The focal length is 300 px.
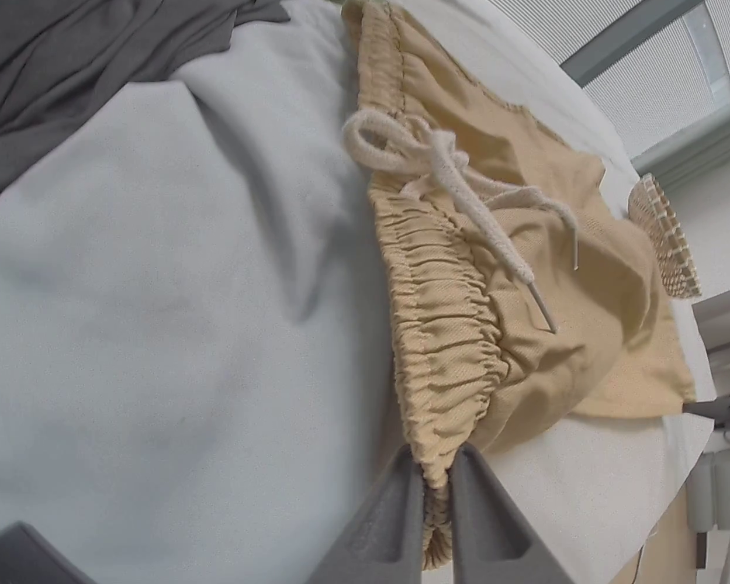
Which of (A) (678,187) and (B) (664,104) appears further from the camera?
(A) (678,187)

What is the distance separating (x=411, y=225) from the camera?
11.5cm

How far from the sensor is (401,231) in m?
0.11

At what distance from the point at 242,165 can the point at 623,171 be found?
3.281 feet

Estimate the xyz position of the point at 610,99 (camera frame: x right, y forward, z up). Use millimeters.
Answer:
(1155, 1000, 969)

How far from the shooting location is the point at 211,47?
0.11m

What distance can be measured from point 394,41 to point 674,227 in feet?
2.46

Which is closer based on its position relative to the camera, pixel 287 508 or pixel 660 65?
pixel 287 508

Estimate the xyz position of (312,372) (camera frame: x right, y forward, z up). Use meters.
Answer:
(-0.019, 0.106, -0.028)

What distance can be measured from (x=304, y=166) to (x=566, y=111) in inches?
26.63

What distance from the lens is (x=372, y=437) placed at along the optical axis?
0.11 meters

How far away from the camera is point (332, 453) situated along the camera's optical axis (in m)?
0.10

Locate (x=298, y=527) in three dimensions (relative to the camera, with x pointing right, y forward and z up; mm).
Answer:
(-22, 74, -66)

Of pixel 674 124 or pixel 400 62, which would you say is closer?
pixel 400 62

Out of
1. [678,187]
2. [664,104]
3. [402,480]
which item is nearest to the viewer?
[402,480]

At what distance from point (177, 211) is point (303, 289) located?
5.3cm

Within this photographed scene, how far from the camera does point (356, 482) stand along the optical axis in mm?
95

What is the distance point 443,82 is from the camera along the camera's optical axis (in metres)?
0.20

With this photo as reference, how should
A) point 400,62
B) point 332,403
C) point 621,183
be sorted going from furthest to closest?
1. point 621,183
2. point 400,62
3. point 332,403

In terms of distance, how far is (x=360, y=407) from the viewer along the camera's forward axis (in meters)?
0.11

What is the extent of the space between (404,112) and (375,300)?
120 mm

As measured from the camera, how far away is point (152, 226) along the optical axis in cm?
8.6

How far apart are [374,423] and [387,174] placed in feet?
0.34
